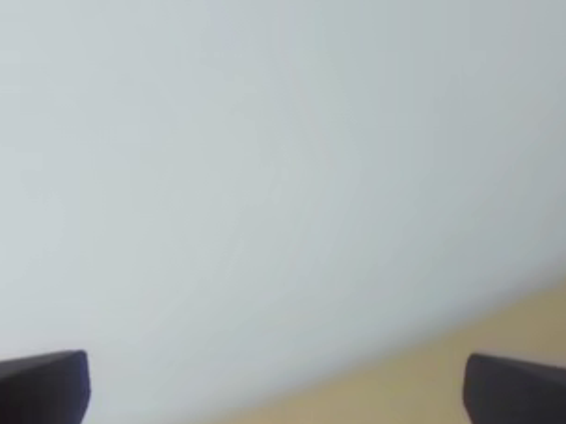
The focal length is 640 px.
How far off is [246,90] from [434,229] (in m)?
0.274

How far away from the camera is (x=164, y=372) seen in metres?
0.721

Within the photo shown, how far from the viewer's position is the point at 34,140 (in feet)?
2.101

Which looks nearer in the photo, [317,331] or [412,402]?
[412,402]

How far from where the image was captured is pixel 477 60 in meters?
0.717

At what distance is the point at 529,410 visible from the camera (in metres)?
0.086

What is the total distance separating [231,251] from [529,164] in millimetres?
378

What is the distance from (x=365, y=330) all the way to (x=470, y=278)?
0.144 m

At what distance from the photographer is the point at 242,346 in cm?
73.0

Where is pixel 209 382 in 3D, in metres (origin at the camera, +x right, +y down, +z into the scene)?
(-0.086, 0.200, 0.732)

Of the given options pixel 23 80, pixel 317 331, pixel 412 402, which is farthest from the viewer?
pixel 317 331

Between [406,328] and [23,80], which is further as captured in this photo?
[406,328]

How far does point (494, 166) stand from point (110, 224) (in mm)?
450

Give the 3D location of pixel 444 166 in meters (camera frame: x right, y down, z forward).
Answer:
(0.188, -0.053, 0.732)

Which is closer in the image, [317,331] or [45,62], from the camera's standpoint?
[45,62]

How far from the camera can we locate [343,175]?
713 mm

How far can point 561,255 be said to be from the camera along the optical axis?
2.559 feet

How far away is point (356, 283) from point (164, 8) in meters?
0.375

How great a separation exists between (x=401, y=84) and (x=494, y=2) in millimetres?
159

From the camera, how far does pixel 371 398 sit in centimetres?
52.1

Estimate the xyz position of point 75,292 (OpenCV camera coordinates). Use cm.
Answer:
(-22.9, 9.0, 68.2)

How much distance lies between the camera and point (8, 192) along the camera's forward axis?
64.5cm

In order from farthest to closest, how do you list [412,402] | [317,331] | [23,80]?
[317,331] > [23,80] > [412,402]
